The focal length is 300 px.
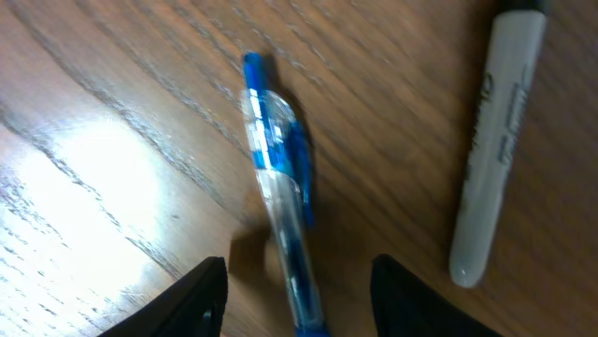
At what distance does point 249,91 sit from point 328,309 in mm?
81

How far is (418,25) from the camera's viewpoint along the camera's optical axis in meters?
0.095

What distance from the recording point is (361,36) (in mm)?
94

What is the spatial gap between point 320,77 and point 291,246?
5.5cm

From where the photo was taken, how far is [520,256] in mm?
109

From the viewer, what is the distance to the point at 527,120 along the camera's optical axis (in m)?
0.101

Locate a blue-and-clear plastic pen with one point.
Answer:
[276,178]

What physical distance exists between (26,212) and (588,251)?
0.645ft

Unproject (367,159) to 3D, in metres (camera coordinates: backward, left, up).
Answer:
(-0.101, -0.024, 0.003)

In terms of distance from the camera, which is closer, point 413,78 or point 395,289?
point 395,289

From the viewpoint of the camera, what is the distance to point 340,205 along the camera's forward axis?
103mm

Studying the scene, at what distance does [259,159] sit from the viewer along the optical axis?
3.68 inches

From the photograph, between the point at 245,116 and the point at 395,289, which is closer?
the point at 395,289

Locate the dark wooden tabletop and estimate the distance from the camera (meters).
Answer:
(93,168), 0.098 meters

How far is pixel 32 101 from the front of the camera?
9.3 cm

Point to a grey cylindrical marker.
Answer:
[494, 140]

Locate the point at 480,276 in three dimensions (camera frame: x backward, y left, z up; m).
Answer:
(-0.101, -0.062, -0.037)

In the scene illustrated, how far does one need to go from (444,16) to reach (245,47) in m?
0.063

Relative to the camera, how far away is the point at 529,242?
10.8cm

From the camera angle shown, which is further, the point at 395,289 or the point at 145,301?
the point at 145,301
